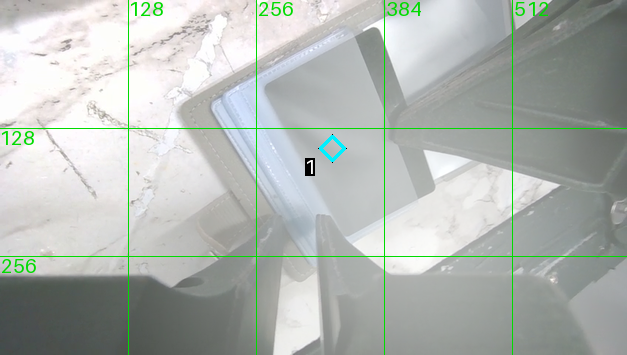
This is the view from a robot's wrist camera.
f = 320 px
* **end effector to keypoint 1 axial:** 2.4 cm
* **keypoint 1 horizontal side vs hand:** Right
